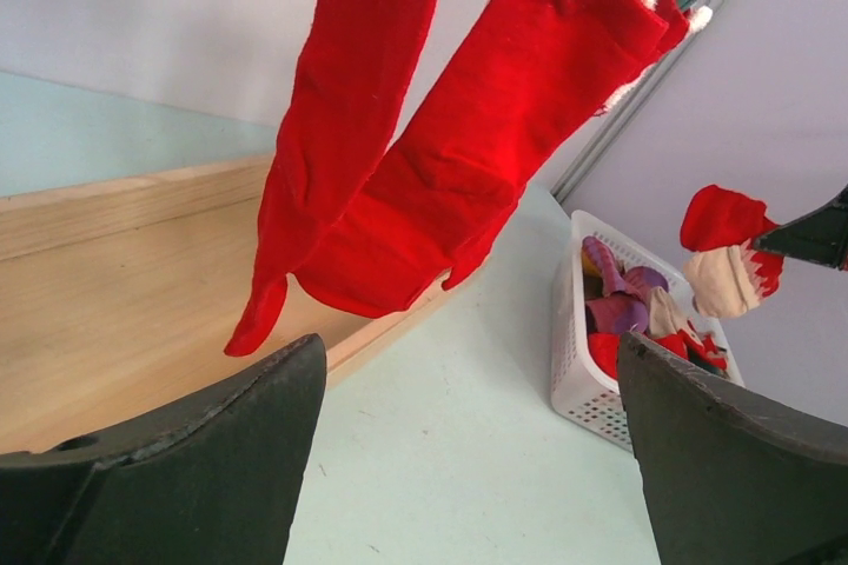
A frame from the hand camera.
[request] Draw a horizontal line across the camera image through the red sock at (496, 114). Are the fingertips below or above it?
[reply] below
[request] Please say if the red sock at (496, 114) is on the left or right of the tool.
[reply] right
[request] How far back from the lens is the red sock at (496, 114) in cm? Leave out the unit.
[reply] 21.7
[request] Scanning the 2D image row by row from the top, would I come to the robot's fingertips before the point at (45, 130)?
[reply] no
